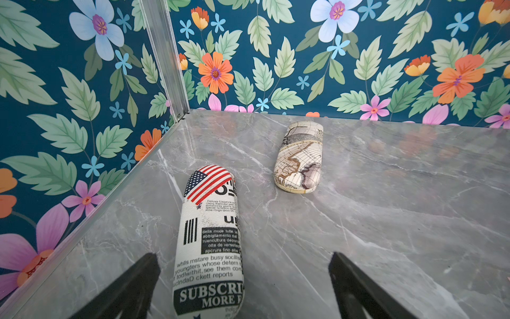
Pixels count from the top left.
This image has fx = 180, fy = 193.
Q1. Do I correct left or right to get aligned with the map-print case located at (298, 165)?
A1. right

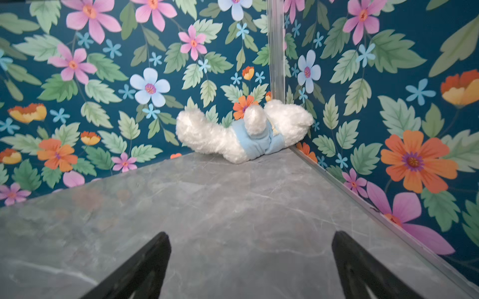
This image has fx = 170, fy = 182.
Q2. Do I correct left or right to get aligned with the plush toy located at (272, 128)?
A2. right

